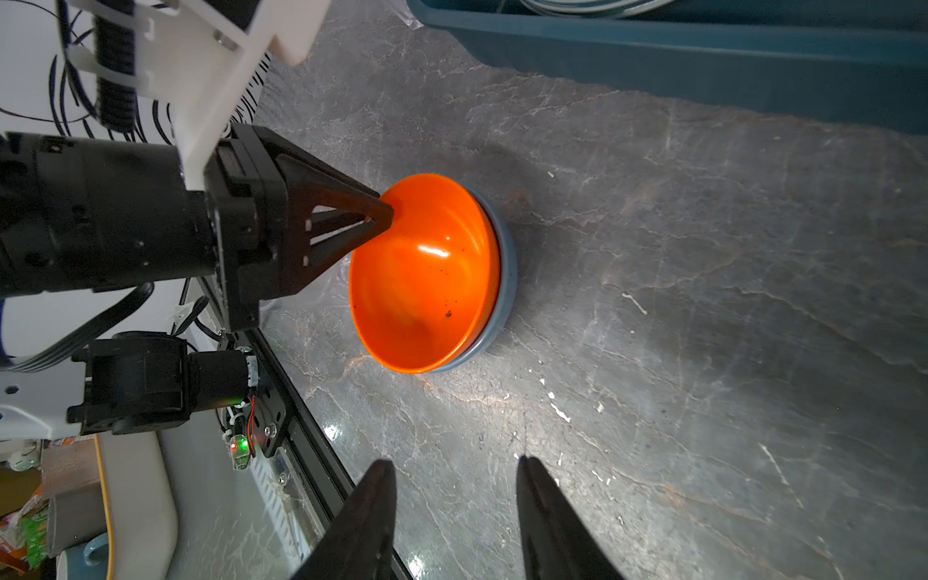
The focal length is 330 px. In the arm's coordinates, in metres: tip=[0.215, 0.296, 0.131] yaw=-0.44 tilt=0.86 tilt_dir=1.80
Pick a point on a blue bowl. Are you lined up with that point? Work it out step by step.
Blue bowl: at (504, 236)
Where the gripper would land if lowered straight down: (568, 408)
Offset right in the picture ≈ -0.019 m
Offset up in the picture ≈ 0.093 m
Picture right, in the arm's axes = (cos(yaw), sin(yaw)) = (cos(-0.44), sin(-0.44)) = (0.905, -0.426)
Picture up, in the arm's axes = (-sin(yaw), cos(yaw)) = (0.426, 0.905)
Move = offset right × picture right + offset up × picture up = -0.019 × (0.905, -0.426) + 0.093 × (0.426, 0.905) = (0.022, 0.092) m
Target = tip + move = (0.215, 0.296) + (0.022, 0.092) = (0.237, 0.388) m
Distance to move = √(0.022² + 0.092²) = 0.095 m
Lined up (within 0.02 m)? 0.095 ≥ 0.02, so no
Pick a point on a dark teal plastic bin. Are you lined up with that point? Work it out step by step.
Dark teal plastic bin: at (819, 59)
Where the gripper would land if lowered straight down: (568, 408)
Offset right in the picture ≈ 0.099 m
Offset up in the picture ≈ 0.109 m
Picture right, in the arm's axes = (cos(yaw), sin(yaw)) = (cos(-0.44), sin(-0.44)) = (0.905, -0.426)
Picture up, in the arm's axes = (-sin(yaw), cos(yaw)) = (0.426, 0.905)
Move = offset right × picture right + offset up × picture up = 0.099 × (0.905, -0.426) + 0.109 × (0.426, 0.905) = (0.136, 0.056) m
Target = tip + move = (0.215, 0.296) + (0.136, 0.056) = (0.351, 0.352) m
Distance to move = √(0.136² + 0.056²) = 0.147 m
Lined up (within 0.02 m)? 0.147 ≥ 0.02, so no
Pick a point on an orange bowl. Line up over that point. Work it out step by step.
Orange bowl: at (423, 279)
Where the gripper would land if lowered straight down: (568, 408)
Offset right in the picture ≈ -0.093 m
Offset up in the picture ≈ 0.080 m
Picture right, in the arm's axes = (cos(yaw), sin(yaw)) = (cos(-0.44), sin(-0.44)) = (0.905, -0.426)
Picture up, in the arm's axes = (-sin(yaw), cos(yaw)) = (0.426, 0.905)
Move = offset right × picture right + offset up × picture up = -0.093 × (0.905, -0.426) + 0.080 × (0.426, 0.905) = (-0.050, 0.112) m
Target = tip + move = (0.215, 0.296) + (-0.050, 0.112) = (0.165, 0.408) m
Distance to move = √((-0.050)² + 0.112²) = 0.123 m
Lined up already (within 0.02 m)? 0.123 ≥ 0.02, so no
